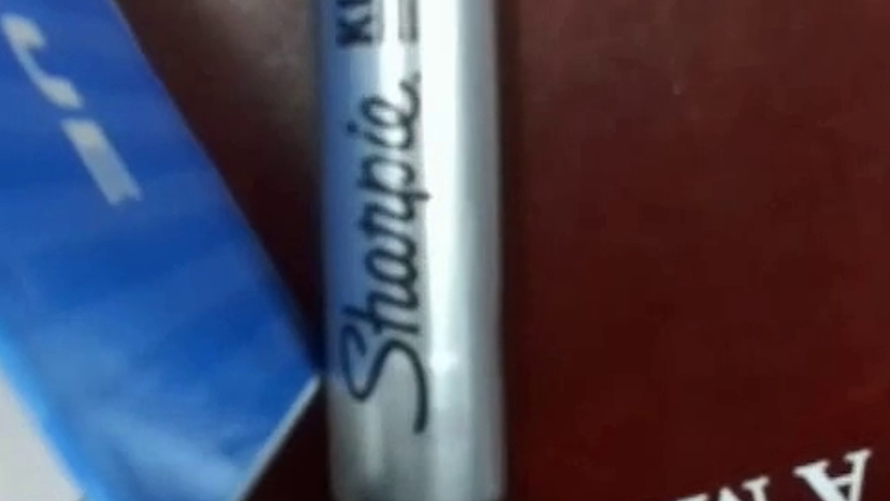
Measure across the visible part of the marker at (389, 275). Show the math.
Actual size ≈ 2.1 cm
Opposite edges: (325, 277), (502, 272)
Apparent size = √((502 - 325)² + (277 - 272)²) = 177 px
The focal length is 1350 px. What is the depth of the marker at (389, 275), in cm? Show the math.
Depth = focal length × actual size / apparent size = 1350 × 2.1 / 177 = 16.0 cm
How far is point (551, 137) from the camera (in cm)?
16.7
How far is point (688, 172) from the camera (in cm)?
16.7
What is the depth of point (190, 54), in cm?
17.1
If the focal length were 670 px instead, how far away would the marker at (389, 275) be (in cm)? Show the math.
Depth = focal length × actual size / apparent size = 670 × 2.1 / 177 = 7.9 cm
